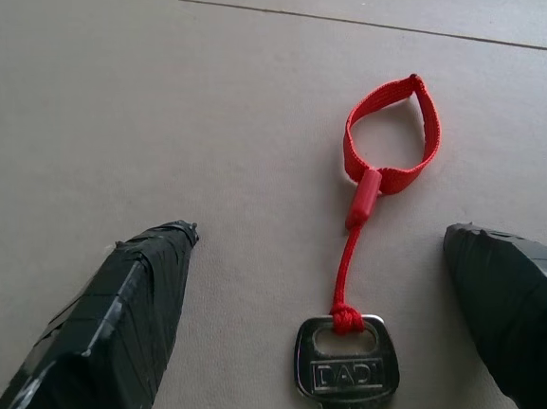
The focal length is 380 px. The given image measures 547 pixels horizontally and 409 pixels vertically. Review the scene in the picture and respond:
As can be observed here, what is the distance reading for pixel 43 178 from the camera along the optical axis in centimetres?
11.9

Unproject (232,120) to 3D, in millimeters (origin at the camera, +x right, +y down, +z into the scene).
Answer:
(-14, -30, 132)

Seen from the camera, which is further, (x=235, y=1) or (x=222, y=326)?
(x=235, y=1)

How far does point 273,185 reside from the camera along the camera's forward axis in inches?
4.57

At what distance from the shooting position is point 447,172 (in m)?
0.12

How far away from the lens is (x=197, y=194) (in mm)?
116

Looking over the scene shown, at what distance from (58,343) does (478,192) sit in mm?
113

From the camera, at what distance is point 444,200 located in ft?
0.37

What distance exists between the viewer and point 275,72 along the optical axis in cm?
14.6

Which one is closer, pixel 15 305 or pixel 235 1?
pixel 15 305

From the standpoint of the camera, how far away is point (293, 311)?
0.09 meters

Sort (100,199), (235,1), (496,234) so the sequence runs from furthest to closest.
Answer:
(235,1)
(100,199)
(496,234)

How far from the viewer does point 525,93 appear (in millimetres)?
136

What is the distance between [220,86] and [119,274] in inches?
3.76

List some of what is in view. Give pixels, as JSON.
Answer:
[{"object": "red keychain", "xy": [379, 168]}]

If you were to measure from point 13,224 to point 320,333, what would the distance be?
9.3 centimetres

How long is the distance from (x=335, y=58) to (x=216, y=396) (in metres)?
0.13

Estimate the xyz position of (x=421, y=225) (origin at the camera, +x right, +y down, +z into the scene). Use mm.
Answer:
(43, 6, 107)
